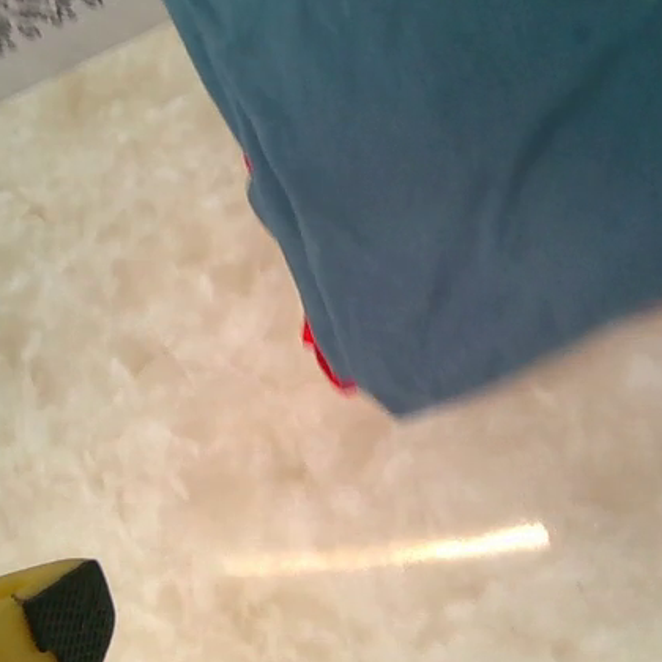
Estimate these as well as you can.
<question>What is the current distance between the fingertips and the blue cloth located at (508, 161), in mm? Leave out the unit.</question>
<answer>173</answer>
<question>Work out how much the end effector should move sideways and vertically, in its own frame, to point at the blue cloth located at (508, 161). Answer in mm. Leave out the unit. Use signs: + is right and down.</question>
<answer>35, -38</answer>
